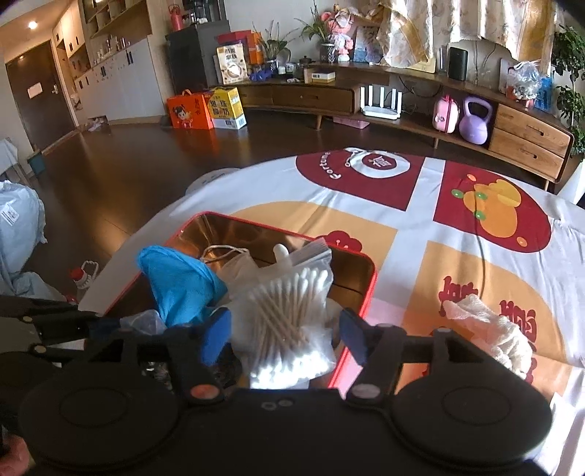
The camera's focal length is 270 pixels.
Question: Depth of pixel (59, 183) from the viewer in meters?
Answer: 1.968 meters

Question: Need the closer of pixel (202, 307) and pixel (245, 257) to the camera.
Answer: pixel (202, 307)

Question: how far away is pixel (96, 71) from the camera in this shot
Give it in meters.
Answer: 2.384 meters

